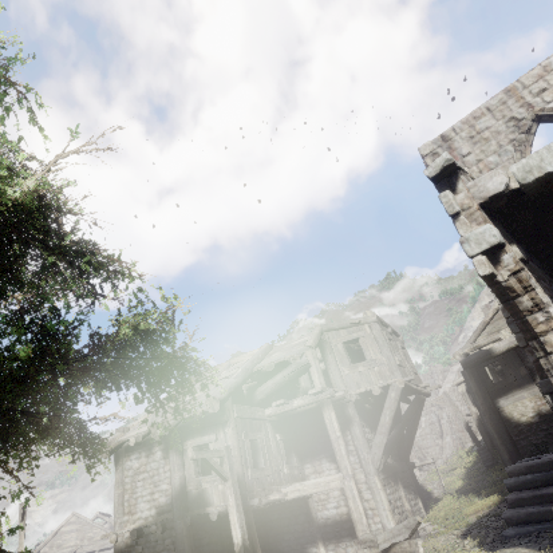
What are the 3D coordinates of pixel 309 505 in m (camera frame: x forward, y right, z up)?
(16.12, 1.19, -8.69)

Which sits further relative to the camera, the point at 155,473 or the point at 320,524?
the point at 320,524

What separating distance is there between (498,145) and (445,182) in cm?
674

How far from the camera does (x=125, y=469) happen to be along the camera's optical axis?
1481cm

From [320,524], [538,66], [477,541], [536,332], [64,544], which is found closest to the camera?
[536,332]

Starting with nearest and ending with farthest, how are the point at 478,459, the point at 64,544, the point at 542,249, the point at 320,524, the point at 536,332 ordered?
the point at 536,332 < the point at 542,249 < the point at 320,524 < the point at 478,459 < the point at 64,544

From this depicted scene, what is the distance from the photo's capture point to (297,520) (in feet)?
53.1

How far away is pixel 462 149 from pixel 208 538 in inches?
582

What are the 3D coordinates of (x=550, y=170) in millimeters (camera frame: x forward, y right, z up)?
(7014, 4148, 1595)

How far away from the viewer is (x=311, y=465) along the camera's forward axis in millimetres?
16663

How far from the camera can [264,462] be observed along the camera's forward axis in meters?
14.4

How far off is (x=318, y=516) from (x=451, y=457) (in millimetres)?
26953

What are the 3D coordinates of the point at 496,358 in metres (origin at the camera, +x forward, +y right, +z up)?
(22.29, 10.78, -4.14)

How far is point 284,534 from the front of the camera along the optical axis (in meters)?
16.2

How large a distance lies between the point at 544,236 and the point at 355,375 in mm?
9570

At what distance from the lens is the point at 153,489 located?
1398cm

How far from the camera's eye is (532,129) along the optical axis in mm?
12769

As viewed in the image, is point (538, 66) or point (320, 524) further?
point (320, 524)

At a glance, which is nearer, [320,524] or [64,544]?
[320,524]

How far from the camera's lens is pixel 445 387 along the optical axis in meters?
44.0

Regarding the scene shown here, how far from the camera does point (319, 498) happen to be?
16123 mm

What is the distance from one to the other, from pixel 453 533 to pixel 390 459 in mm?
4525

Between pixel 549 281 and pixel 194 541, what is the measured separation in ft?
39.8
